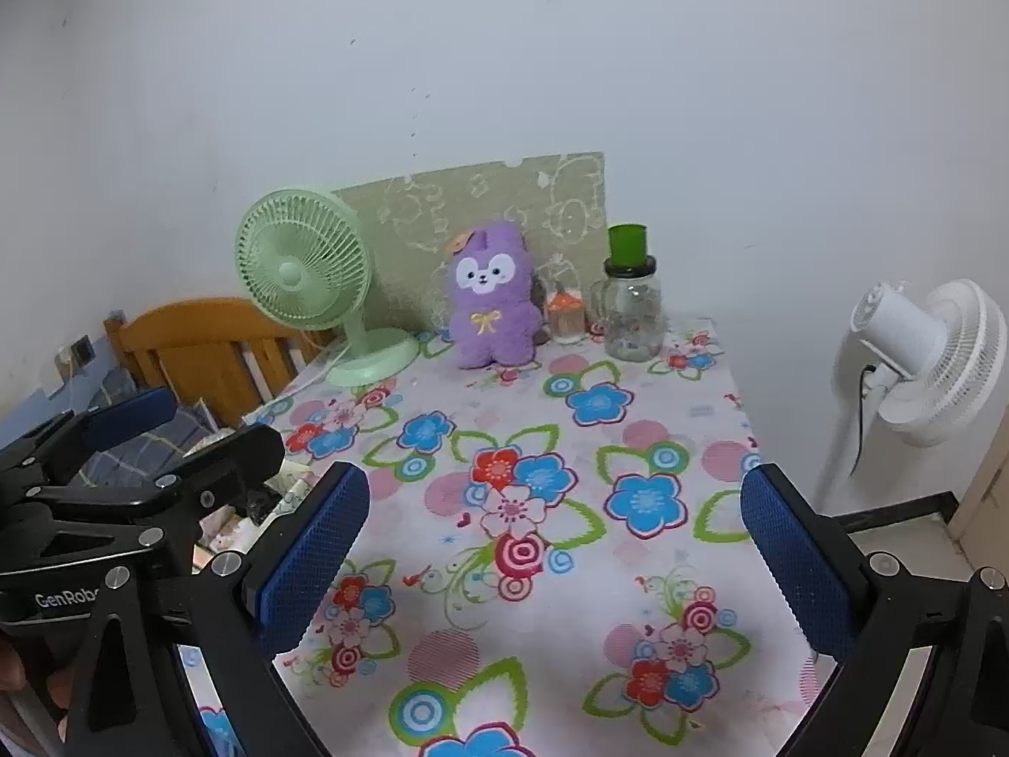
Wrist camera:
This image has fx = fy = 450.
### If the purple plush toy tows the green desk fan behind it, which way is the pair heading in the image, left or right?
right

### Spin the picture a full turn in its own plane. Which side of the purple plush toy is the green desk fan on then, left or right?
left

